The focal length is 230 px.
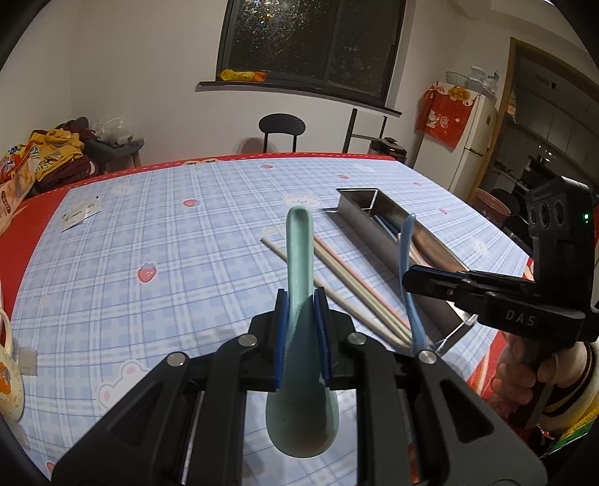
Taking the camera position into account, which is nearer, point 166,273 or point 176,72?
point 166,273

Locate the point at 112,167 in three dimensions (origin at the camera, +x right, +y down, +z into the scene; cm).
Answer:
(-83.4, -32.4, 73.8)

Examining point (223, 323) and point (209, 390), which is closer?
point (209, 390)

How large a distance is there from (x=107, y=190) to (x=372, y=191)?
533mm

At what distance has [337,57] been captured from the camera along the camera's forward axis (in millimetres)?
1240

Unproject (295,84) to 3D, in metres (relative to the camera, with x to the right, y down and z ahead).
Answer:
(-0.025, -0.983, 1.222)

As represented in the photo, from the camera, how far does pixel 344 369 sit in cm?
6.8

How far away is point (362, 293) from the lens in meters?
0.249

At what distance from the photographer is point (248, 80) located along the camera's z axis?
0.998 meters

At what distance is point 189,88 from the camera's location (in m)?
0.892

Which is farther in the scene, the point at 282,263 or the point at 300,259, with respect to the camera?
the point at 282,263

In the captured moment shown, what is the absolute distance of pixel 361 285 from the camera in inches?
10.23

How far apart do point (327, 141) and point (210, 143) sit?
805mm

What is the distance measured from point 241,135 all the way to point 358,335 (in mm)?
1344

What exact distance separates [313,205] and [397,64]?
191.9 centimetres

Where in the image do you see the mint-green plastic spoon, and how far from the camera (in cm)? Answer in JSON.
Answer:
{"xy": [300, 318], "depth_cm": 11.1}

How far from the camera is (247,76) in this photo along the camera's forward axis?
3.213ft

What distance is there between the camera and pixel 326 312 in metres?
0.097
